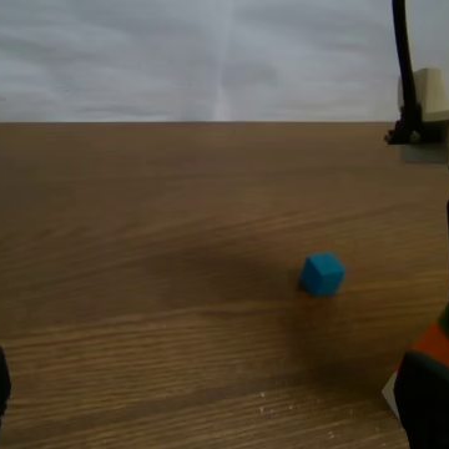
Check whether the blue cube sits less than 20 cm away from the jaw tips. No
